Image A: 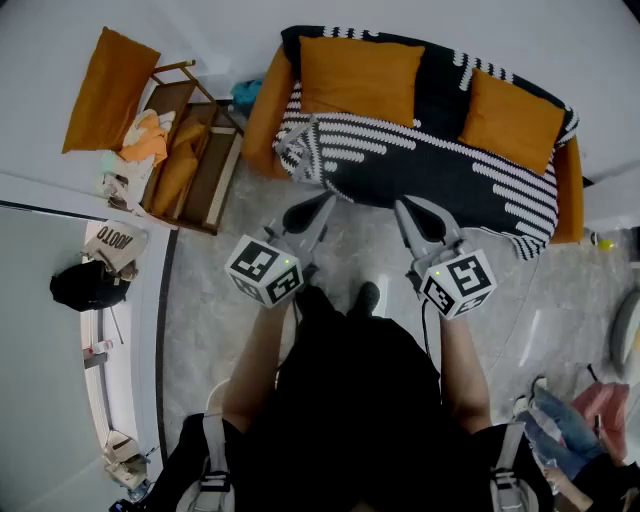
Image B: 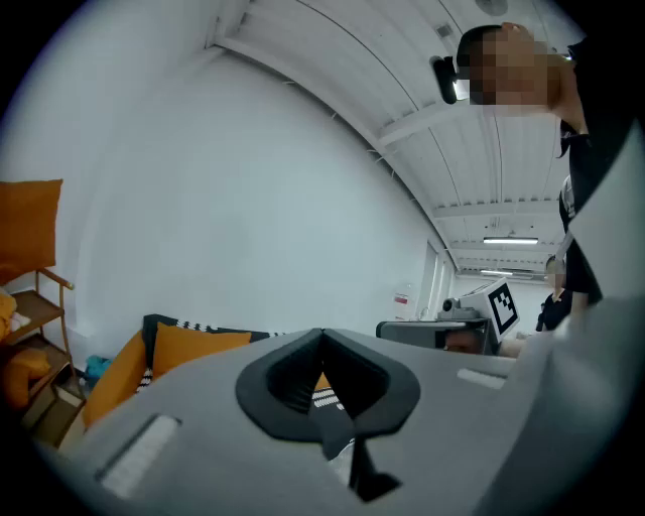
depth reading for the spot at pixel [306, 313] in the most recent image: 1.19 m
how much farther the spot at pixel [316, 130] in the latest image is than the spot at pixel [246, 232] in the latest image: 0.31 m
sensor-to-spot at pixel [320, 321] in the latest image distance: 1.27 m
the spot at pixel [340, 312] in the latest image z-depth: 1.41 m
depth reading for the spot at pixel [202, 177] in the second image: 0.75 m
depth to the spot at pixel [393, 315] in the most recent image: 1.73 m
